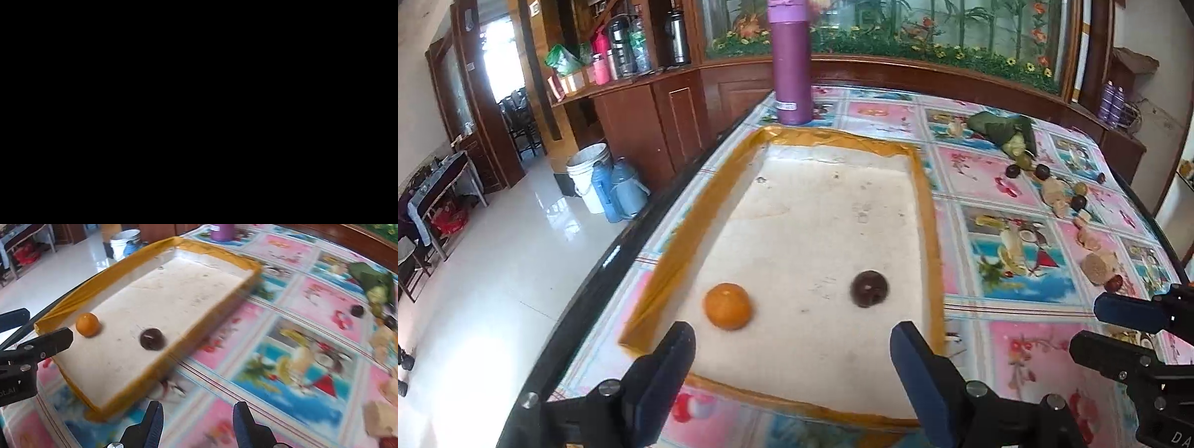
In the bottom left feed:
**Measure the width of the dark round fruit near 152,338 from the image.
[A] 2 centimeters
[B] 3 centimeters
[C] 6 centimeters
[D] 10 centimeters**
[B]

